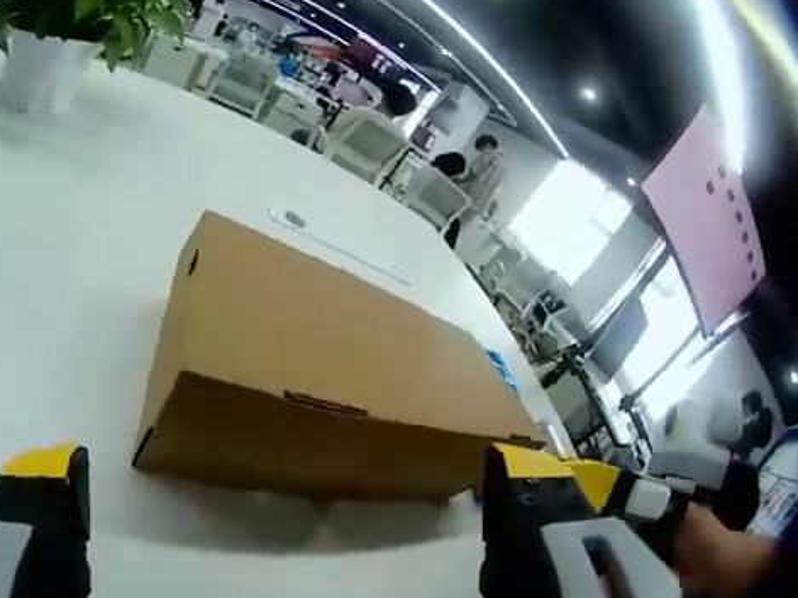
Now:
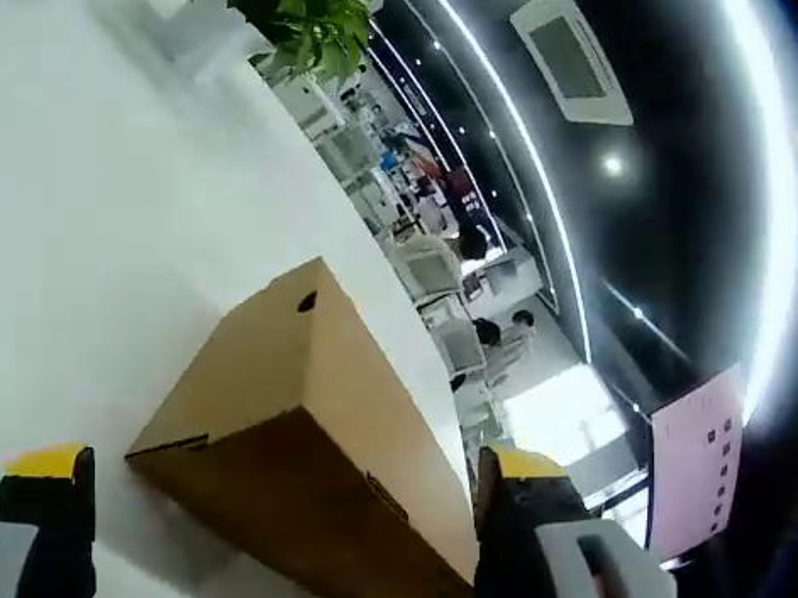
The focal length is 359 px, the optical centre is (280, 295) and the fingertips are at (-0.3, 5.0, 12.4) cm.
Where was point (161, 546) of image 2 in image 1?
[190, 519]
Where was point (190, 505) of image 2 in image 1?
[199, 475]
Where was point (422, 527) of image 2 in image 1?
[401, 408]
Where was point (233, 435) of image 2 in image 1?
[167, 406]
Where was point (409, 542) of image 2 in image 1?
[394, 431]
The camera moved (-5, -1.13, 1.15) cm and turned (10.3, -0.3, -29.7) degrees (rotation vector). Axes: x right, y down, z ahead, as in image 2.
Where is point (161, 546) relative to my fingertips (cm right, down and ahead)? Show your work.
Match in image 1: (190, 519)
Lens distortion: too large to triangulate
Depth ≈ 14.1 cm
Right of the camera ≈ -6.0 cm
Down from the camera ≈ 12.7 cm
From the fingertips = (right, down, depth) − fingertips = (-6.0, 12.7, 14.1) − (-0.3, 5.0, 12.4) = (-5.7, 7.7, 1.7) cm
Between the fingers? no
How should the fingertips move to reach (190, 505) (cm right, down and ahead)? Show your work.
Match in image 1: (199, 475)
Lens distortion: too large to triangulate
Depth ≈ 16.2 cm
Right of the camera ≈ -4.8 cm
Down from the camera ≈ 11.2 cm
From the fingertips = (right, down, depth) − fingertips = (-4.8, 11.2, 16.2) − (-0.3, 5.0, 12.4) = (-4.5, 6.2, 3.8) cm
Between the fingers? no
